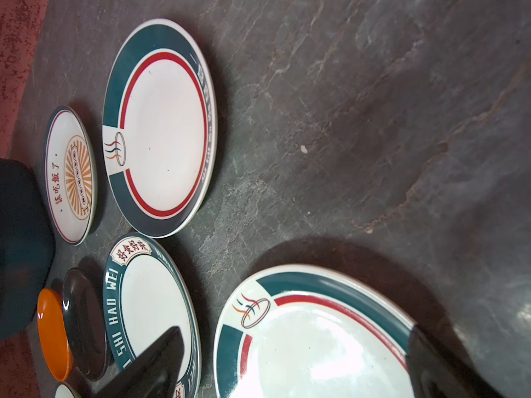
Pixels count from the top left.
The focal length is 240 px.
If I wanted my jaws lined up with the teal-rimmed white plate at (311, 342), how far would I slide sideways? Answer in a sentence.
To line the gripper up with the teal-rimmed white plate at (311, 342), it needs to move 0.6 in to the right.
What move in the gripper's own frame would carry the fingertips to the teal-bordered plate at (160, 118)? Answer in a sentence.
In the end effector's own frame, reaching the teal-bordered plate at (160, 118) takes a move of 4.9 in to the left, 2.1 in up and 7.2 in forward.
Along the gripper's pointing direction, how far is the fingertip plane from the teal-rimmed white plate at (311, 342)? Answer in a sentence.
The approach-axis offset between the TCP and the teal-rimmed white plate at (311, 342) is 1.8 in.
